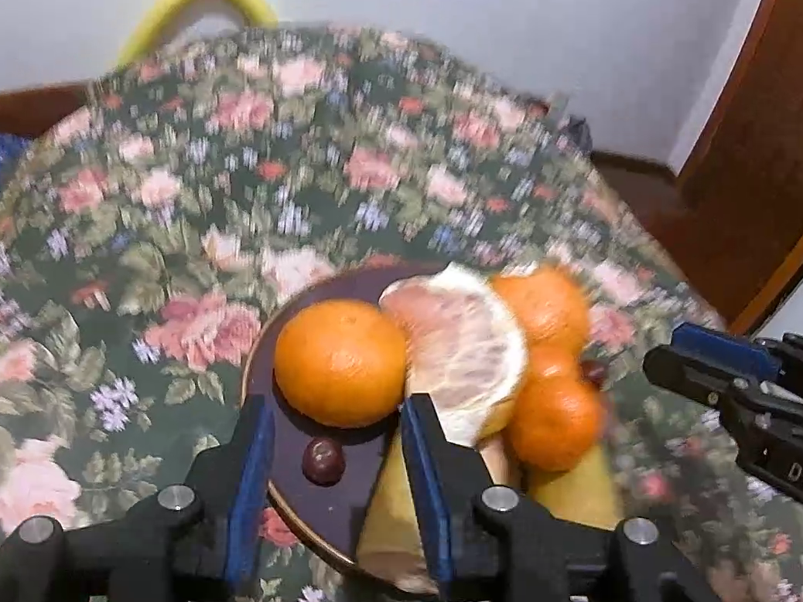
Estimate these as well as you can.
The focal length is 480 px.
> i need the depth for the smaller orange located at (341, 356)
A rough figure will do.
19 cm.
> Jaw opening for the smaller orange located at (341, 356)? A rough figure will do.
6 cm.
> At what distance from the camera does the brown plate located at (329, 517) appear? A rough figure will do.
17 cm.
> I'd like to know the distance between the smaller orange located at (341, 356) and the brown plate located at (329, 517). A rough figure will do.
7 cm.
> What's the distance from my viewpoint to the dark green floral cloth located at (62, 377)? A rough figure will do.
19 cm.
